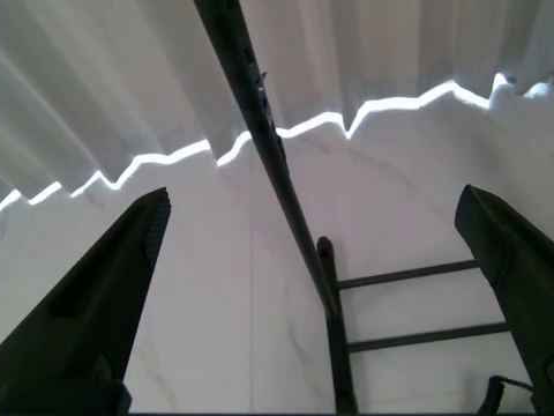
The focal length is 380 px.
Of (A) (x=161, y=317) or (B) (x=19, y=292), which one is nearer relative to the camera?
(A) (x=161, y=317)

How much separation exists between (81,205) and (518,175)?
1.31 meters

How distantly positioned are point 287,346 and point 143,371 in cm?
33.7

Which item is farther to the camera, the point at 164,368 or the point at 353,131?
the point at 353,131

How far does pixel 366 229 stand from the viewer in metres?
0.94

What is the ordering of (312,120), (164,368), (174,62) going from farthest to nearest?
1. (312,120)
2. (174,62)
3. (164,368)

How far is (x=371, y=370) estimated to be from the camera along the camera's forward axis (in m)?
0.74

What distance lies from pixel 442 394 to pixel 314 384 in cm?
24.1

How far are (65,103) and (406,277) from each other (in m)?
1.06

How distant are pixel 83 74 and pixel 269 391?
0.99 m

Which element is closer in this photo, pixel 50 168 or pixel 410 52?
pixel 410 52

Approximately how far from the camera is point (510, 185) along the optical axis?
2.999ft

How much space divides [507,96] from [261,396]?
106.8 cm

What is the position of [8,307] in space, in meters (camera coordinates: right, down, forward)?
(-0.764, 0.285, 1.068)

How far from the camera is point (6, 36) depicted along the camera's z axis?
96.0 cm

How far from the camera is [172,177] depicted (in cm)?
123.3

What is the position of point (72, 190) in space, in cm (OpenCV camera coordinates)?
(-71.4, -6.2, 131.3)

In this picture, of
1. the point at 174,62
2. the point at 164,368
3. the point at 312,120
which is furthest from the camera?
the point at 312,120

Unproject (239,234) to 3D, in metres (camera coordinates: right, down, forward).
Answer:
(-0.102, 0.072, 1.028)

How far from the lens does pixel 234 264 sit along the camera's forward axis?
0.97 metres

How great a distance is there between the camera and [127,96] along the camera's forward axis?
115.4 centimetres

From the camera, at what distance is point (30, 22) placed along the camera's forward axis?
3.204ft

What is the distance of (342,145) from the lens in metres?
1.14
